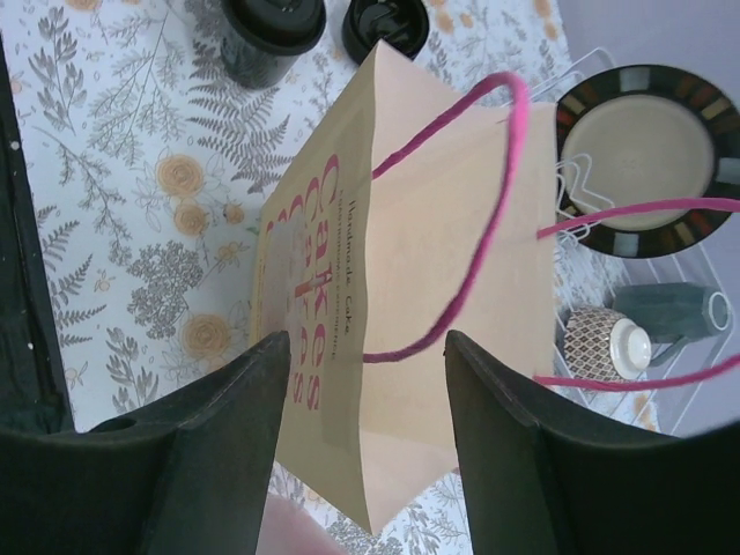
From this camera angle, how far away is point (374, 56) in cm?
19.9

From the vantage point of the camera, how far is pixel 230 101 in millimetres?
441

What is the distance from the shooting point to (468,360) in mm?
116

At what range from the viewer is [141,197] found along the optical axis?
394 mm

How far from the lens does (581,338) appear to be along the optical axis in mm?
553

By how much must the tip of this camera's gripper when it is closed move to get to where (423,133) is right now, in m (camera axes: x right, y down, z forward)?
(0.020, -0.072, 0.012)

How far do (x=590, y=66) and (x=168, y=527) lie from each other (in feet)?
2.669

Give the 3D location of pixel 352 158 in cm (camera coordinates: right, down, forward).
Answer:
(-0.9, -5.8, 21.3)

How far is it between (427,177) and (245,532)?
164mm

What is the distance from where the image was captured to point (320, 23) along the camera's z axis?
1.263ft

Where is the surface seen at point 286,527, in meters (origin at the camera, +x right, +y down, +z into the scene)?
(-0.065, 0.188, 0.346)

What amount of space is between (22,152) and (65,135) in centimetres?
3.4

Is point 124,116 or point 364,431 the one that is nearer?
point 364,431

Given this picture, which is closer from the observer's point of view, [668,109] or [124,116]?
[124,116]

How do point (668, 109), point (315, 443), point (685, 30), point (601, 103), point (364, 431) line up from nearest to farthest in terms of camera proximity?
point (364, 431), point (315, 443), point (668, 109), point (601, 103), point (685, 30)

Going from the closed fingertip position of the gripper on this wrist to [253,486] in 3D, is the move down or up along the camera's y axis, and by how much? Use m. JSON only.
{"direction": "down", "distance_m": 0.029}

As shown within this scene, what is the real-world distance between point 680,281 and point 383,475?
0.611 m

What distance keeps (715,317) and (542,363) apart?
0.460 metres

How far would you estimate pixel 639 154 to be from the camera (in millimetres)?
512

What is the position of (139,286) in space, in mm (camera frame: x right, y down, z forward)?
(-197, 3, 385)

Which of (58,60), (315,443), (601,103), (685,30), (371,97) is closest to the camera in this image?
(371,97)

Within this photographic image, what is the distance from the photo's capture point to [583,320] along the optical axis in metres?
0.566

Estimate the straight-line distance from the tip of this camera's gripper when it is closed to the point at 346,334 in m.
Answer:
0.052

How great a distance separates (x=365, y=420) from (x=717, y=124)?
19.05 inches

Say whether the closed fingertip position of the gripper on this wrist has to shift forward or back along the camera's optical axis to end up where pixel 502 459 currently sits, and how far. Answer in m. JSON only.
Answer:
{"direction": "back", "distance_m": 0.064}

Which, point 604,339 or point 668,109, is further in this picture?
point 604,339

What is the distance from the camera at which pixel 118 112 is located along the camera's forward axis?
39.5 cm
